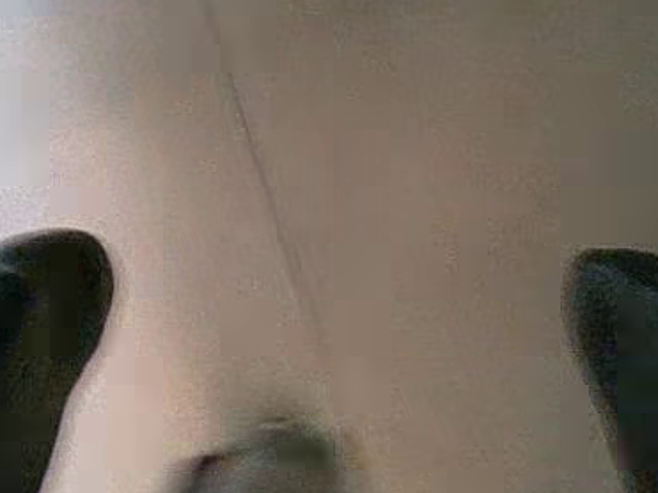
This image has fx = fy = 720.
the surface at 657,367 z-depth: 8.4 centimetres
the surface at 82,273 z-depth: 8.8 centimetres
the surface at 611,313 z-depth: 9.4 centimetres
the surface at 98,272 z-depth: 9.6 centimetres
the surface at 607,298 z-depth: 9.5 centimetres
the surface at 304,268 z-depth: 65.3 centimetres
